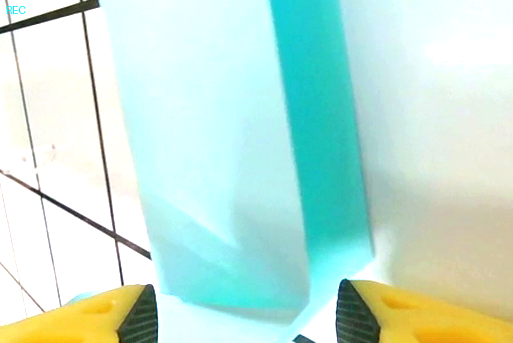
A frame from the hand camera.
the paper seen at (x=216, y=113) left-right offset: left by 8 millimeters
